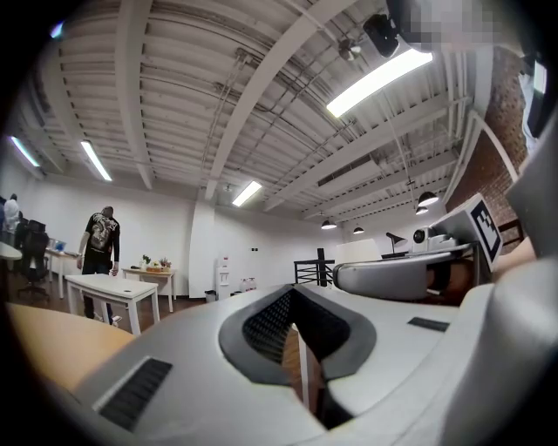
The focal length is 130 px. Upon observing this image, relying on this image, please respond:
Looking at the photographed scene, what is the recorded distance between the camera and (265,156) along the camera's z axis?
2.370 metres

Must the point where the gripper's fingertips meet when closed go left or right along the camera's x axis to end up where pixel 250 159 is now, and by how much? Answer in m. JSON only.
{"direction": "left", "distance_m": 0.774}

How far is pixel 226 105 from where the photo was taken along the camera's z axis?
4.323 ft

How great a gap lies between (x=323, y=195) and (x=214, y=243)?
3513 mm

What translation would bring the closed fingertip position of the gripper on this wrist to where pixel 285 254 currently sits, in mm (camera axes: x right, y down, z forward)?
(-141, 1160, 4463)

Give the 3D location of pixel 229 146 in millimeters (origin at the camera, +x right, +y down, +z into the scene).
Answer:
(-864, -1076, 1663)

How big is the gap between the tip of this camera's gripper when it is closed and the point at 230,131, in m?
1.947

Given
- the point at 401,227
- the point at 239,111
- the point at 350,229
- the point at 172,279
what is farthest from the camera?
the point at 350,229

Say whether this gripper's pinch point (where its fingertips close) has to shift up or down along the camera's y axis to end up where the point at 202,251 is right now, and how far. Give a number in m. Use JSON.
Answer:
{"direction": "down", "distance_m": 0.708}

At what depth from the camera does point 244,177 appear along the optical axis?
295.0 centimetres

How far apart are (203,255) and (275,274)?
2.276m

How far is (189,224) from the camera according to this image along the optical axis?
9.563 feet

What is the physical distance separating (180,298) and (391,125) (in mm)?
5269

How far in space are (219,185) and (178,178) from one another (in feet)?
3.542

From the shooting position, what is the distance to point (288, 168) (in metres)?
2.773

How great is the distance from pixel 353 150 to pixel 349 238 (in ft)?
13.603

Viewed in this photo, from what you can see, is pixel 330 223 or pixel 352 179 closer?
pixel 352 179

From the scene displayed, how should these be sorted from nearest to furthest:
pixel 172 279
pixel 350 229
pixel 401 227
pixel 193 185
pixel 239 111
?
pixel 239 111 < pixel 172 279 < pixel 193 185 < pixel 401 227 < pixel 350 229

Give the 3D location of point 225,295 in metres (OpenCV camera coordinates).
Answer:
(-1.523, 1.793, 2.703)

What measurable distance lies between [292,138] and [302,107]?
564mm

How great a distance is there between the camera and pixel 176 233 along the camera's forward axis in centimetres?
266.4

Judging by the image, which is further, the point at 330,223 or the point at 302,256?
the point at 302,256

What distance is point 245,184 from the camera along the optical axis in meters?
3.225

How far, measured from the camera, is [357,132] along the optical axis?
1.842 meters

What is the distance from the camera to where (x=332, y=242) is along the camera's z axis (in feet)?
20.633

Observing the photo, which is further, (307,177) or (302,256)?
(302,256)

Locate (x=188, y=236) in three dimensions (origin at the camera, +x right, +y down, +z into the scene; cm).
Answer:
(-255.6, 40.2, 285.5)
